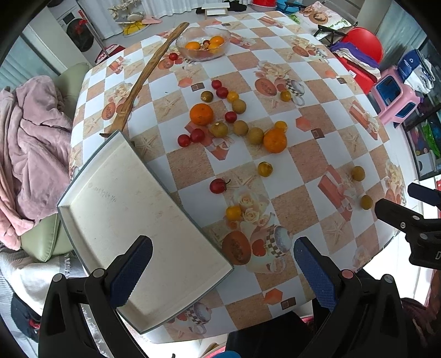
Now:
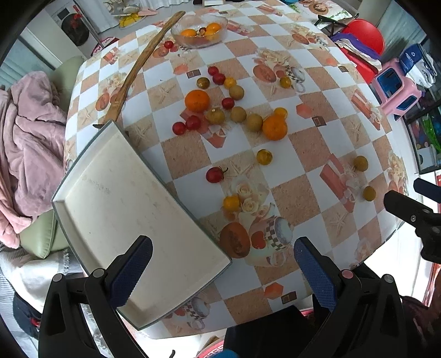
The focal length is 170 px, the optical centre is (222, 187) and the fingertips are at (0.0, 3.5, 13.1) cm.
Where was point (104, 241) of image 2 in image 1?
[108, 248]
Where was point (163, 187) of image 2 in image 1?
[168, 196]
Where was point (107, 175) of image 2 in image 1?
[113, 183]
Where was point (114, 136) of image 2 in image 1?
[121, 146]
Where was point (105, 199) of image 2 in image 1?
[110, 207]
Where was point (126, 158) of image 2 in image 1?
[132, 167]
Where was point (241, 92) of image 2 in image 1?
[243, 106]
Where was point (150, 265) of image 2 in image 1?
[151, 267]
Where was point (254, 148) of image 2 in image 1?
[255, 160]
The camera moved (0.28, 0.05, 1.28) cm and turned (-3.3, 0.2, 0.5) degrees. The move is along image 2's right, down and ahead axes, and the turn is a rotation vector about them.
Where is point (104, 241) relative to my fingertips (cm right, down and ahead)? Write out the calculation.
Same point in image 1: (108, 248)
Lens distortion: too large to triangulate
Depth ≈ 22.8 cm
Right of the camera ≈ -20.0 cm
Down from the camera ≈ 9.2 cm
Offset = (right, down, depth) - fingertips = (-20.0, 9.2, 22.8) - (0.0, 3.5, 13.1) = (-20.0, 5.7, 9.7) cm
Between the fingers? no
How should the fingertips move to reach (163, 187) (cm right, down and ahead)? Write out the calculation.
Same point in image 1: (168, 196)
Lens distortion: small
With the camera's turn undone = (168, 196) rotated by (3.3, -0.2, -0.5) degrees = (167, 187)
Parallax in x = 167 - 163 = 4 px, too small to triangulate
Depth ≈ 20.9 cm
Right of the camera ≈ -7.5 cm
Down from the camera ≈ 0.0 cm
Offset = (right, down, depth) - fingertips = (-7.5, 0.0, 20.9) - (0.0, 3.5, 13.1) = (-7.5, -3.5, 7.8) cm
Between the fingers? no
